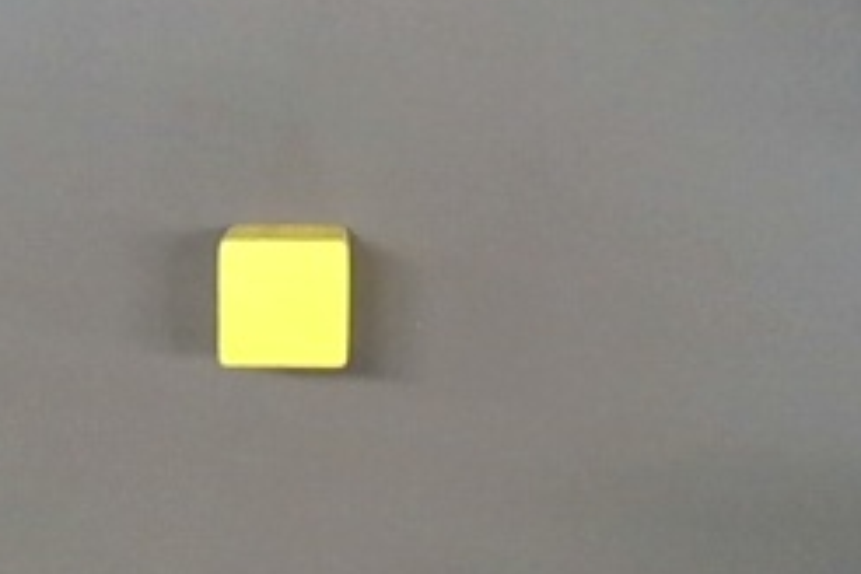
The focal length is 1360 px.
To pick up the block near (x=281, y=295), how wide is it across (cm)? Roughly 5.2 centimeters
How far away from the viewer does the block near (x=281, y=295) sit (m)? Roughly 0.518 meters
